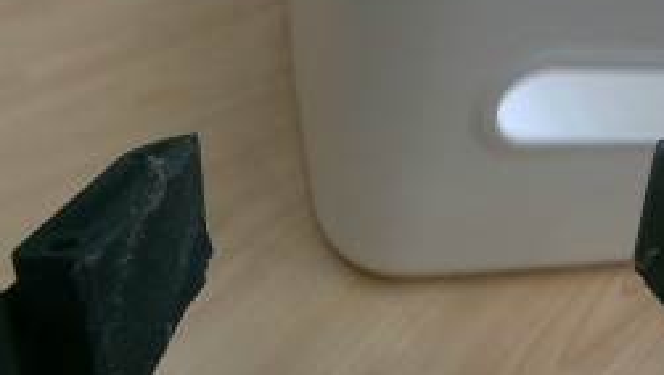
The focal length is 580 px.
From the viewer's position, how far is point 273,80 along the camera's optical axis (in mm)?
316

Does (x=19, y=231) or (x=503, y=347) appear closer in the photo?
(x=503, y=347)

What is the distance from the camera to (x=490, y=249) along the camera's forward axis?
214 mm

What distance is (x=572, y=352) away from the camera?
0.714ft

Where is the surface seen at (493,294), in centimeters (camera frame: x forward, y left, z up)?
(23.3, -6.6, -4.4)

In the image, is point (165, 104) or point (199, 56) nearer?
point (165, 104)

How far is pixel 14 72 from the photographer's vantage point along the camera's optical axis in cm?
30.5

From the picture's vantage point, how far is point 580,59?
152 millimetres

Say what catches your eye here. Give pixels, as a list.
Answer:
- bin [604, 75]

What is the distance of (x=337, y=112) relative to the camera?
0.185 metres

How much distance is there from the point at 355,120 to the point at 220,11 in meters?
0.218

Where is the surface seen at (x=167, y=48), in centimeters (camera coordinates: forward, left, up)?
(32.9, 9.3, 7.9)

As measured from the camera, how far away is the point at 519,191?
189mm

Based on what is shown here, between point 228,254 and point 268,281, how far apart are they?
0.021 meters

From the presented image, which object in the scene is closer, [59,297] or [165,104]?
[59,297]

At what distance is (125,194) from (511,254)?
6.70 inches

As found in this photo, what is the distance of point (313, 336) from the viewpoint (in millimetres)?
216

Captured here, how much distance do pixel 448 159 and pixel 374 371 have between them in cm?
8.4
